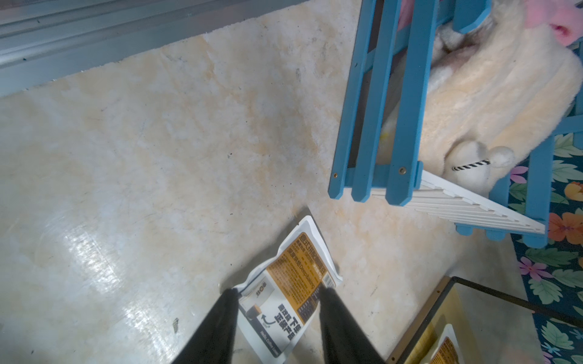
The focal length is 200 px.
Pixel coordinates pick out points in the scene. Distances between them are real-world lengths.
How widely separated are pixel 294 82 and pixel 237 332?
0.25m

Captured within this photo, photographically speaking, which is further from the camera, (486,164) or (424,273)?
(424,273)

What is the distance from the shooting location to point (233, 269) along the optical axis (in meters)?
0.20

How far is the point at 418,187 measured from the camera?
161mm

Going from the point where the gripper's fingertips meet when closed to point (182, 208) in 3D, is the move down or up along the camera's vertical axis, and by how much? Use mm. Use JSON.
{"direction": "up", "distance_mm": 29}

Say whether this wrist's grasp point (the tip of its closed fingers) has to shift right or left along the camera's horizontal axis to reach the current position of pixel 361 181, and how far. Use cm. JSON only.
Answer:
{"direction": "right", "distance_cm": 7.9}

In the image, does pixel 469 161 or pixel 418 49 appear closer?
pixel 418 49

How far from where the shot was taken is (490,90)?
0.18m

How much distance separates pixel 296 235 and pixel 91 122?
200mm

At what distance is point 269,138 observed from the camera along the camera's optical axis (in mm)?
219

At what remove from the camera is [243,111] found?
20.9cm

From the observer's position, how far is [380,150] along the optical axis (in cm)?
20.0

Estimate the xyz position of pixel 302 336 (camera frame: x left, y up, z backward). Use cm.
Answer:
(-2.3, -16.3, -23.2)

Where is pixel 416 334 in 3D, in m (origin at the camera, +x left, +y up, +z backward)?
(-0.199, -0.209, -0.301)

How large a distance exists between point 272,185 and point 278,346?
0.505 ft

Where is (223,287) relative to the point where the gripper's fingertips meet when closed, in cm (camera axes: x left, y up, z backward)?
(5.6, -4.3, -10.1)

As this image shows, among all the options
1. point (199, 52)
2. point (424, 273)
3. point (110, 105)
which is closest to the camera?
point (110, 105)

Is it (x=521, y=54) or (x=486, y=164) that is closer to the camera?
(x=521, y=54)

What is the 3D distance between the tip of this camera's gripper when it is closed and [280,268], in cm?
11.7

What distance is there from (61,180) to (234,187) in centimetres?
12.7

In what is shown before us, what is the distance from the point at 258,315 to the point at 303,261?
6.5 cm

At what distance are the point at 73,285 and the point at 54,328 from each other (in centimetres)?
2.9

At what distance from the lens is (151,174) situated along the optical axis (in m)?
0.17

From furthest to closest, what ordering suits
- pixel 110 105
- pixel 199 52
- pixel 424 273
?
pixel 424 273 → pixel 199 52 → pixel 110 105

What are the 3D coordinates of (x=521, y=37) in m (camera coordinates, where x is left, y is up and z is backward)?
(-0.175, 0.100, -0.149)

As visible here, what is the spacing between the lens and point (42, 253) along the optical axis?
146 mm

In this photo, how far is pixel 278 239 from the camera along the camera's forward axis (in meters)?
0.22
